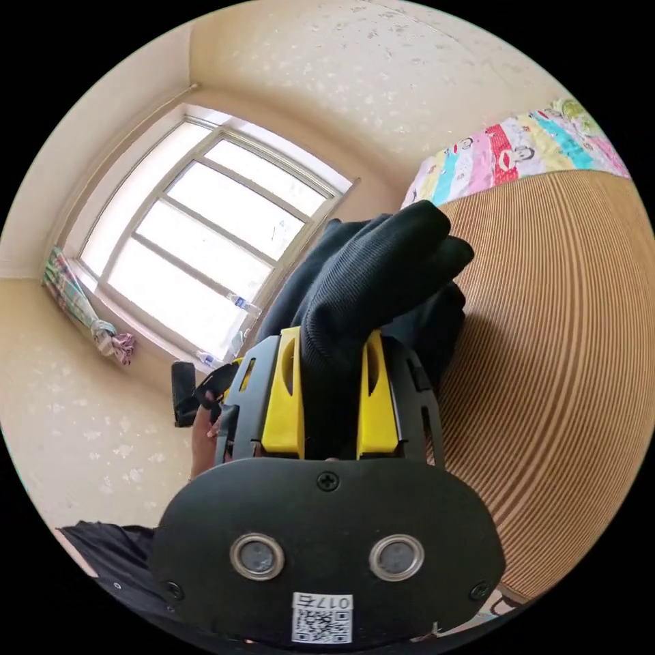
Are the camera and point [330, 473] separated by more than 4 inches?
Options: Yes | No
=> No
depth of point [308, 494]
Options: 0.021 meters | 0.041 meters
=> 0.041 meters
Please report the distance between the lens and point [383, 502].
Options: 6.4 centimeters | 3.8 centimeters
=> 3.8 centimeters
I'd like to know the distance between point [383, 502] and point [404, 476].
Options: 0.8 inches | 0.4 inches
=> 0.4 inches
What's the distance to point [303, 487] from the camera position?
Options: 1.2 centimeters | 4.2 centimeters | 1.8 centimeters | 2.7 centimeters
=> 4.2 centimeters
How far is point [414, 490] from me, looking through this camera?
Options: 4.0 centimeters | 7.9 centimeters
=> 4.0 centimeters
